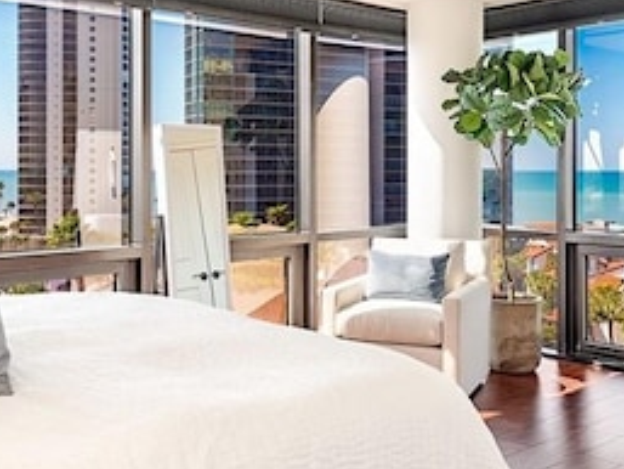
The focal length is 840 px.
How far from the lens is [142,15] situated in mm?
4564

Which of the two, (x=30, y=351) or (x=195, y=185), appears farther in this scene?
(x=195, y=185)

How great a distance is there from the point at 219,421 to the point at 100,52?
3365 mm

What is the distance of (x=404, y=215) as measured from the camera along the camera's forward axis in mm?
6156

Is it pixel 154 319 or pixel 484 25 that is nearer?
pixel 154 319

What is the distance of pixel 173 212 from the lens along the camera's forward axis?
4.60 meters

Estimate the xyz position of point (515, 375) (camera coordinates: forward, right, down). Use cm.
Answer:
(522, 125, 85)

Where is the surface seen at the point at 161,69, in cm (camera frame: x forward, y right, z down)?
(474, -86, -94)

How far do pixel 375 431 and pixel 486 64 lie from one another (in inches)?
148

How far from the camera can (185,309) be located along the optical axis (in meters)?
2.61

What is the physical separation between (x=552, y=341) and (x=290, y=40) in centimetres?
270

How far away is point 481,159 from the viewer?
18.8 feet

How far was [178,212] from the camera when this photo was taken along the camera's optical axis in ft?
15.2

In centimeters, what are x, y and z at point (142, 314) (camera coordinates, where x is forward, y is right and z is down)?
(252, -50, 23)

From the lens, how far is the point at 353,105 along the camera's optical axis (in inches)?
229

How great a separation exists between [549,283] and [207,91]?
266 centimetres

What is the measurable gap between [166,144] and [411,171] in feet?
5.90

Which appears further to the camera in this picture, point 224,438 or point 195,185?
point 195,185

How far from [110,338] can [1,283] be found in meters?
2.08

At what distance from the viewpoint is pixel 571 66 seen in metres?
5.55

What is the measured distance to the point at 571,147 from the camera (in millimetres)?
5645

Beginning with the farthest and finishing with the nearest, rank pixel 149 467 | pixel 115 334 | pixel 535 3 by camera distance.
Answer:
pixel 535 3 > pixel 115 334 > pixel 149 467

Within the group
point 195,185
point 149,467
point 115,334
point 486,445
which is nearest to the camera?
point 149,467
